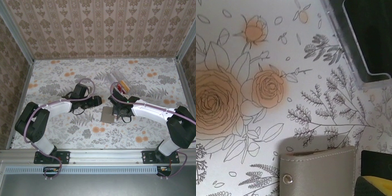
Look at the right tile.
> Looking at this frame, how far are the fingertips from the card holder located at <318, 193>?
around 3.1in
